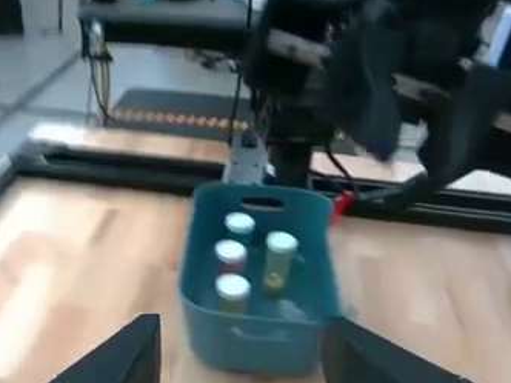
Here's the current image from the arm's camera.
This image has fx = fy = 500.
How far does the bottle at x=280, y=242 sit from the gripper fingertips? Answer: About 40 centimeters.
How far does the cap at x=233, y=288 sit from the gripper fingertips? Answer: About 32 centimeters.
